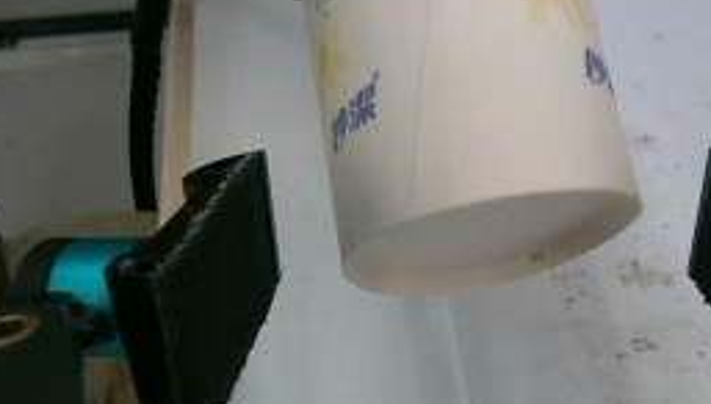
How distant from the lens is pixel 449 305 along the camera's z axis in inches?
8.94

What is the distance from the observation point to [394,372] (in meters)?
0.213

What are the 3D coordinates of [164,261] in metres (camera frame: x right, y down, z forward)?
(-0.024, 0.008, 0.079)

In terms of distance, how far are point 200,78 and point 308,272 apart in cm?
13.9

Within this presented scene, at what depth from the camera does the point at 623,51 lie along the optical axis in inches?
12.33

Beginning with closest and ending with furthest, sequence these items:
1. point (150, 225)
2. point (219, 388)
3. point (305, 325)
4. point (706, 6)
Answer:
point (219, 388) < point (305, 325) < point (706, 6) < point (150, 225)

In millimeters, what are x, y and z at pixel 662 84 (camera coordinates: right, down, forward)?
(159, -61, 294)

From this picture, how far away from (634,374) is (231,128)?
0.691 feet

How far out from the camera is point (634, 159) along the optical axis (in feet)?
0.868

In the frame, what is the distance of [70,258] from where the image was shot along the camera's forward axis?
90mm

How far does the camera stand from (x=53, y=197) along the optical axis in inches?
47.71

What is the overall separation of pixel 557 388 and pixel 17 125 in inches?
55.13

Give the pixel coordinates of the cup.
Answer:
(468, 84)

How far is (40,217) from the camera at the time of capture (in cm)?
118.4

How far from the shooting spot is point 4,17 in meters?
1.590

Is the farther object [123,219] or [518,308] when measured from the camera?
[123,219]

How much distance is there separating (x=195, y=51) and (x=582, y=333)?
0.822 feet

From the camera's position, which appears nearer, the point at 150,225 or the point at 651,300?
the point at 651,300
